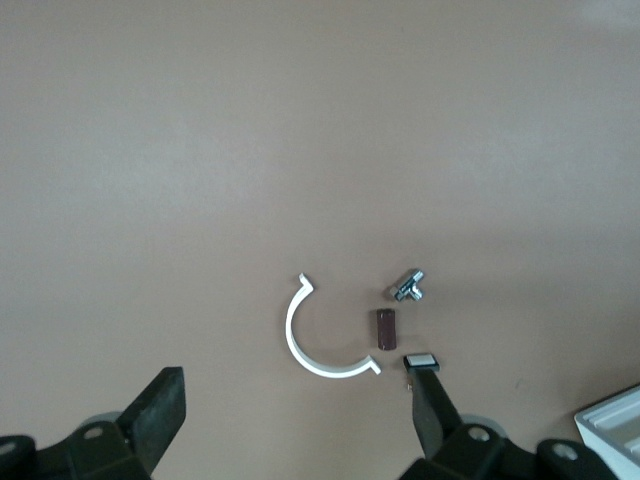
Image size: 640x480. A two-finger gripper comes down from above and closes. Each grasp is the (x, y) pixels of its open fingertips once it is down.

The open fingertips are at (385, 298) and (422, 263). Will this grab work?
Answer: Yes

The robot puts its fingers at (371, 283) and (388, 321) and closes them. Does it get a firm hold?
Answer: No

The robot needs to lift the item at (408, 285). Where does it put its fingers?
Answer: [[398, 274], [420, 301]]

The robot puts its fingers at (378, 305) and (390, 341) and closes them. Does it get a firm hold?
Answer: No

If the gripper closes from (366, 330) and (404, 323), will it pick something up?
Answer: Yes

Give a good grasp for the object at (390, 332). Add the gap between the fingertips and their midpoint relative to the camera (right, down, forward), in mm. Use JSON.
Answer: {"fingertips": [[370, 328], [399, 326]], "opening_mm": 48, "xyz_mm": [100, 134, 624]}

